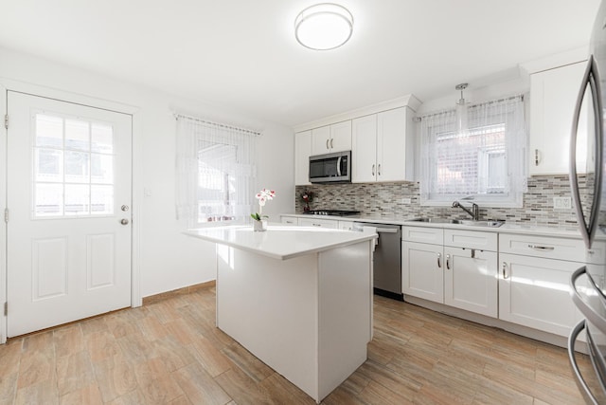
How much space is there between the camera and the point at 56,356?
1855 mm

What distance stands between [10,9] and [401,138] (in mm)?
3327

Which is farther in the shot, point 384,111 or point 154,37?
point 384,111

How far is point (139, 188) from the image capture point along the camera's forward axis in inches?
106

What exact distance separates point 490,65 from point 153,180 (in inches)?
136

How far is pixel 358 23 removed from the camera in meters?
1.73

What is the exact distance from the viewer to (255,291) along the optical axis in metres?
1.84

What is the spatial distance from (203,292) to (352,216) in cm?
213

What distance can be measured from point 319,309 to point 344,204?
2672 mm

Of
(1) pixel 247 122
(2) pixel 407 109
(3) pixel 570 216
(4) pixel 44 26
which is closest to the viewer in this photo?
(4) pixel 44 26

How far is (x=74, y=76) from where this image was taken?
235 cm

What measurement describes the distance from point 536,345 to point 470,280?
0.60 m

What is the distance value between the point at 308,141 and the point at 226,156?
1.32m

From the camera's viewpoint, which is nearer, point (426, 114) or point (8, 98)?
point (8, 98)

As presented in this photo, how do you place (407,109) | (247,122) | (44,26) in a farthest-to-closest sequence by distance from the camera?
(247,122)
(407,109)
(44,26)

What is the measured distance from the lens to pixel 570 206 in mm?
2264

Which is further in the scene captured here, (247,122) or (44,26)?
(247,122)

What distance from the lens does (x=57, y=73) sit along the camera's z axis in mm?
2270

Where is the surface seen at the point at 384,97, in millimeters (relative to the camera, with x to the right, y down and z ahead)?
(949, -1217, 3008)

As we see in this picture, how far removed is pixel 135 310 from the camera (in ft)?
8.59

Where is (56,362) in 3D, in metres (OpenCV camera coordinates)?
(-1.69, 1.10, 1.78)

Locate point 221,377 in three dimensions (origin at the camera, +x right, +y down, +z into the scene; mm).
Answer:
(-516, 1098, 1637)

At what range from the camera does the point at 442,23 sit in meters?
1.74
